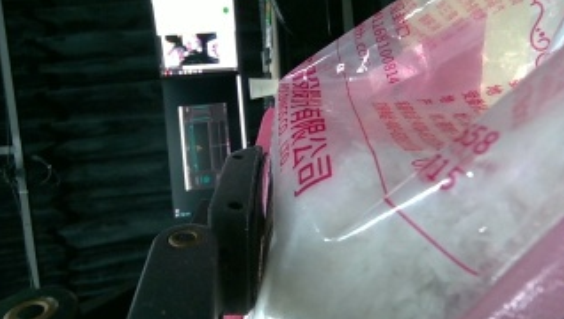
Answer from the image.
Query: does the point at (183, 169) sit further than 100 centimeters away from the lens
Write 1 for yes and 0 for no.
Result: 1
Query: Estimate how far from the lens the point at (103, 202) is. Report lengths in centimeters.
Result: The camera is 209.4 centimeters from the point at (103, 202).
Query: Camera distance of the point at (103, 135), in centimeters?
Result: Depth: 207.8 centimeters.
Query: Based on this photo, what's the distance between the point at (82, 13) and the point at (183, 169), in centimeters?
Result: Roughly 104.7 centimeters.
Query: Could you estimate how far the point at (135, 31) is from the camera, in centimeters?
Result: 206.2 centimeters or so.
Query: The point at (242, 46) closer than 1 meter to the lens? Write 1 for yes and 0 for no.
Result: 0
